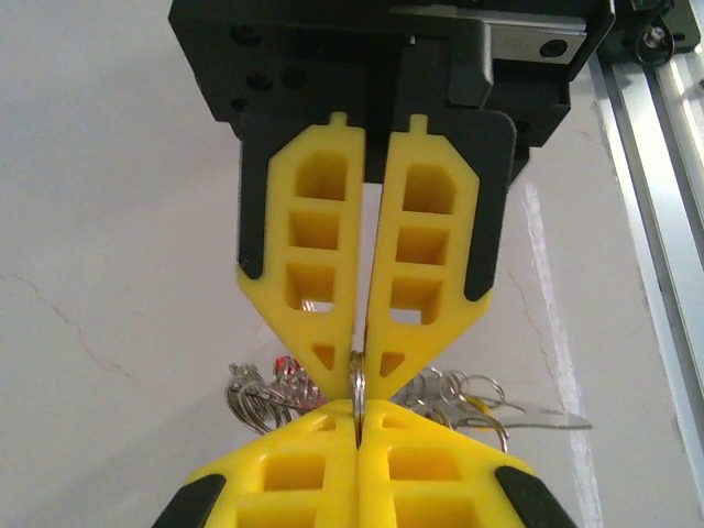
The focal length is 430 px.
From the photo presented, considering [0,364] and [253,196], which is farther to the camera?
[0,364]

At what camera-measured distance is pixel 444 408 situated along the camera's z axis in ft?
0.86

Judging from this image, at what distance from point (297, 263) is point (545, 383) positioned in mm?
228

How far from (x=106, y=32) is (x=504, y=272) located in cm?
37.9

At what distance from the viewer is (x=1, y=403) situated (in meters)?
0.28

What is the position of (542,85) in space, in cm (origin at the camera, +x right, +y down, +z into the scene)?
(5.0, -4.7, 11.3)

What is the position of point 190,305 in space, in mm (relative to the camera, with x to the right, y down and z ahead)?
(-110, 28, 293)

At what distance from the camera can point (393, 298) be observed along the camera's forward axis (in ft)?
0.32

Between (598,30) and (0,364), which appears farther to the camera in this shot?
(0,364)

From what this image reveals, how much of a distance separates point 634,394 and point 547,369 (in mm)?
52

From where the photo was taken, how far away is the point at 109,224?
31.4 centimetres

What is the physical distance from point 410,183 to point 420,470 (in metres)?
0.06

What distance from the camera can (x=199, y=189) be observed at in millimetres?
317

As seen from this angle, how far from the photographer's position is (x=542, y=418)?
25.9 centimetres

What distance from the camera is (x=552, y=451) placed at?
0.25 m

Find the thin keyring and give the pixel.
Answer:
(358,376)

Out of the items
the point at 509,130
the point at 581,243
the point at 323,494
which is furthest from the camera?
the point at 581,243

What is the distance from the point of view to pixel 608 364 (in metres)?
0.27
